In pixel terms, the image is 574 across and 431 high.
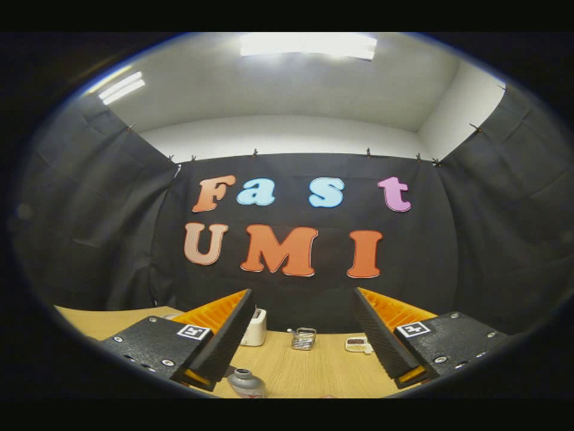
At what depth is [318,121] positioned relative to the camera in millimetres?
1937

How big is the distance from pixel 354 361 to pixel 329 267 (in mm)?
517

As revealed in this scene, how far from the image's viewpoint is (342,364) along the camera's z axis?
463 millimetres

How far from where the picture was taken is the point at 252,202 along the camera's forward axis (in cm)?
107.2

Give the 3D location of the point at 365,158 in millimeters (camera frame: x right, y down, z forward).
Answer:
(471, -403, 1074)

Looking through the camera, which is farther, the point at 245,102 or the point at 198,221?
the point at 245,102

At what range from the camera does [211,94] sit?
1.651 meters

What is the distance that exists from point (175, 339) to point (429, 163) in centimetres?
141.7

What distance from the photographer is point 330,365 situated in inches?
18.15

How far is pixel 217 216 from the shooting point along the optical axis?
107.4 cm

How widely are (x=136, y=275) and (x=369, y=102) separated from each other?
273.0 centimetres

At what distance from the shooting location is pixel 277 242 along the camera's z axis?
0.968 metres

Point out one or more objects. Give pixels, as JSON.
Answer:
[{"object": "table", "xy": [315, 371]}, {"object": "bottle", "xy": [246, 383]}]

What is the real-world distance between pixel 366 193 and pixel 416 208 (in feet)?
1.028

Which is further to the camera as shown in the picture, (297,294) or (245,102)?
(245,102)

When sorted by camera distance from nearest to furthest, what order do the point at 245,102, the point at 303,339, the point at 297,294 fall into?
the point at 303,339, the point at 297,294, the point at 245,102

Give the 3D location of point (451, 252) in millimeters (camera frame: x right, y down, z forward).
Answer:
(924, 227, 792)

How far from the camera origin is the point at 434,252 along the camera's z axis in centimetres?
81.6
